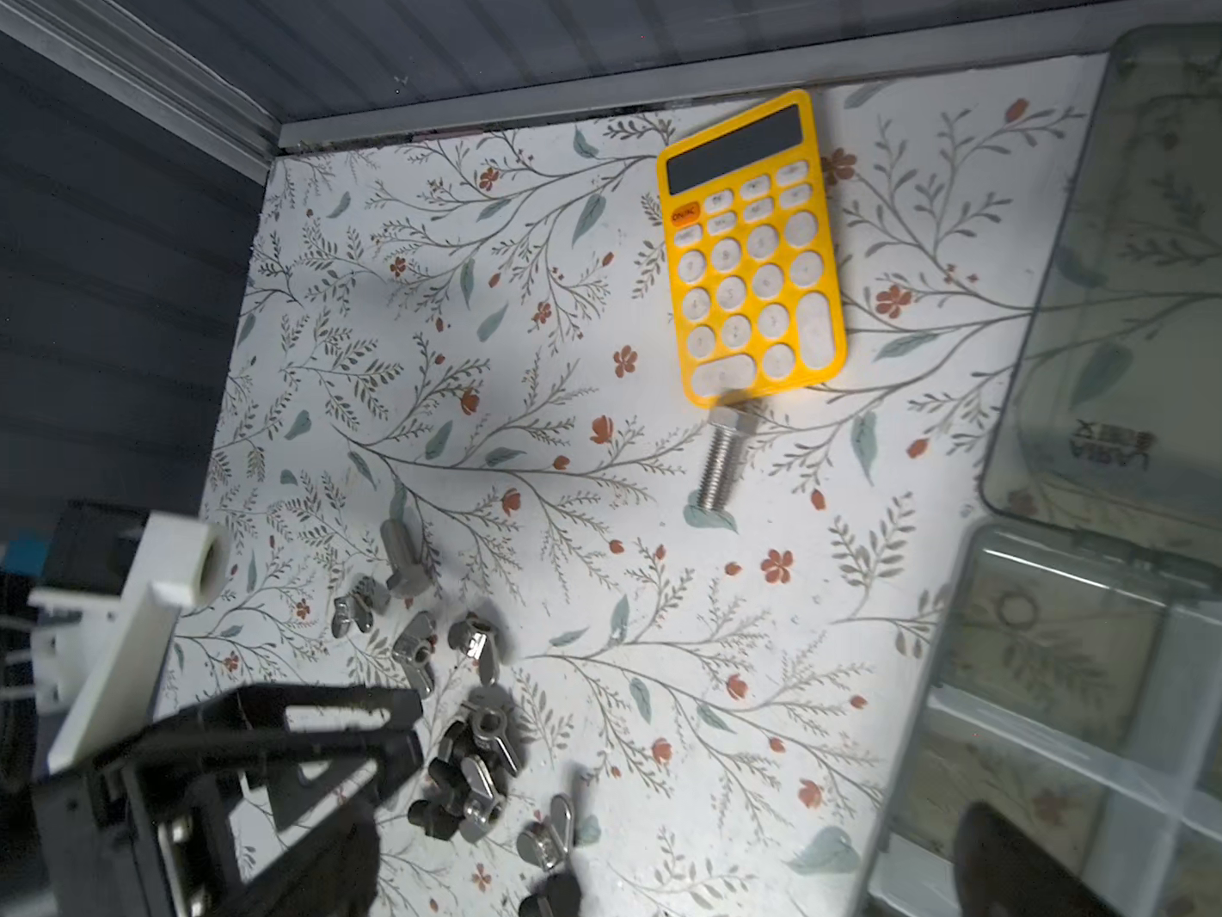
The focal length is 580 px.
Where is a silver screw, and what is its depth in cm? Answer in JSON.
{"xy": [733, 424], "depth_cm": 28.9}
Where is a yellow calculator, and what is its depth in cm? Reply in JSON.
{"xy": [745, 206], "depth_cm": 30.1}
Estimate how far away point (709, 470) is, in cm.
30.3
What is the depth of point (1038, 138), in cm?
26.1
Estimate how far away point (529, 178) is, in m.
0.384
